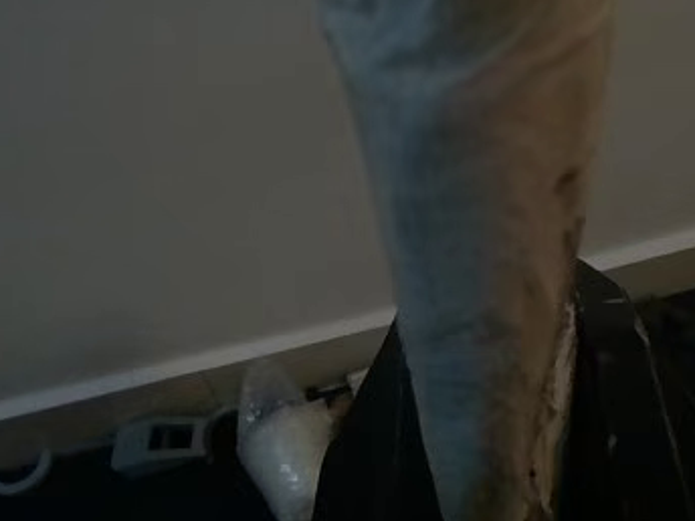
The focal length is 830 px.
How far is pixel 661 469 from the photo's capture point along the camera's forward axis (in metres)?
0.064

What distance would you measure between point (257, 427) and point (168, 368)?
8.6cm

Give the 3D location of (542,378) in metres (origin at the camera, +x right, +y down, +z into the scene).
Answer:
(0.015, 0.009, 0.061)

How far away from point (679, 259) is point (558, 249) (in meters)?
0.751

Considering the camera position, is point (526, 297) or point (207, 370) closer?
point (526, 297)

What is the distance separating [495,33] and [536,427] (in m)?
0.030

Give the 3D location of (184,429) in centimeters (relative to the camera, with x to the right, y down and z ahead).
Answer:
(-12.9, 13.6, 70.4)

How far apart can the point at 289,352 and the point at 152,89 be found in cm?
27.3

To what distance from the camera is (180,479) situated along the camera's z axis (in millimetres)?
698

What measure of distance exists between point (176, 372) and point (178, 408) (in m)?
0.044

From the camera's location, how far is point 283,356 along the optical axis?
69.5 cm

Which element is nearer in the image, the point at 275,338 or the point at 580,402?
the point at 580,402

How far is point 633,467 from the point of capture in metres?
0.064

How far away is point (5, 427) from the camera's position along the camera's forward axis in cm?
68.3

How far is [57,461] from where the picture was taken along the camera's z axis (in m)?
0.719

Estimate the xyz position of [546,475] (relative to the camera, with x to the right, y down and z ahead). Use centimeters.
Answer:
(1.7, 1.8, 6.7)

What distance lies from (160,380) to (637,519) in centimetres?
64.9

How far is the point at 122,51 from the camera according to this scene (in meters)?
0.473

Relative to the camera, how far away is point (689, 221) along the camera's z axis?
2.378 ft

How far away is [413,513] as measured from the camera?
0.212ft
